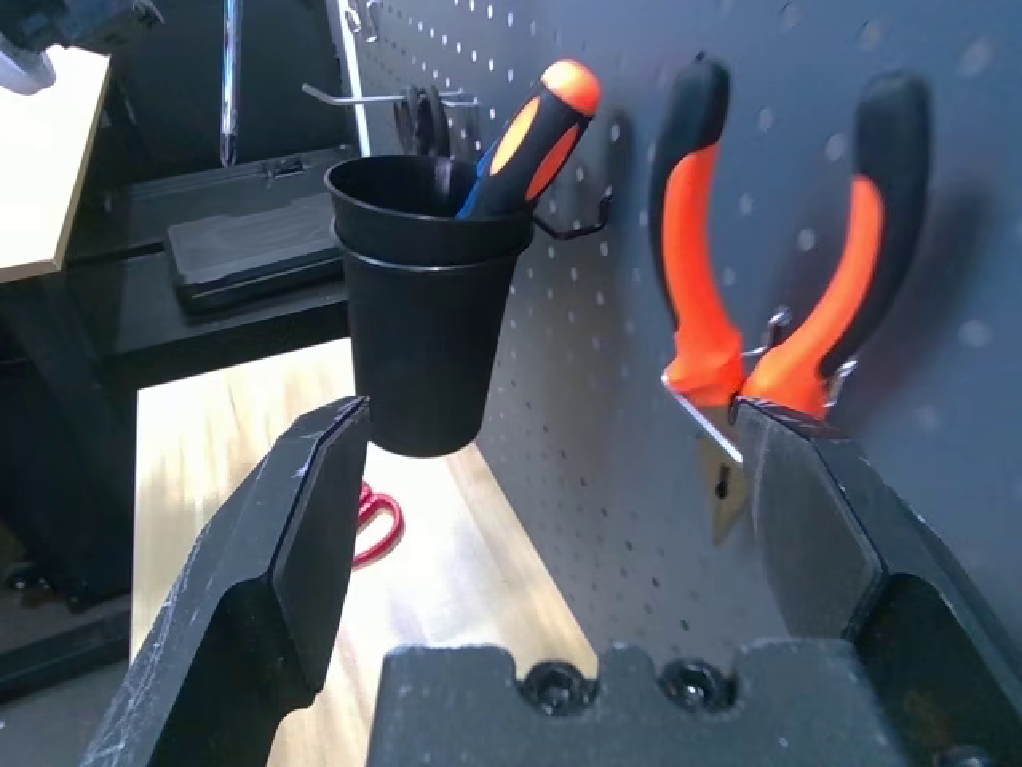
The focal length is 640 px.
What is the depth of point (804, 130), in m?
0.163
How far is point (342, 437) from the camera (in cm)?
10.7
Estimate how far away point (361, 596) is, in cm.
46.5
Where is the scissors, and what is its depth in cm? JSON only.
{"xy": [374, 504], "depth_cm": 52.5}
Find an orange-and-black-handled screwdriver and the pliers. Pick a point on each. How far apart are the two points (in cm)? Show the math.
Orange-and-black-handled screwdriver: at (530, 152), depth ≈ 22.6 cm
Pliers: at (792, 376), depth ≈ 15.6 cm
Gap across the image ≈ 10.1 cm
Depth gap = 22.6 - 15.6 = 7.0 cm
Distance = sqrt(gap across the image^2 + depth gap^2) = sqrt(10.1^2 + 7.0^2) = 12.3 cm
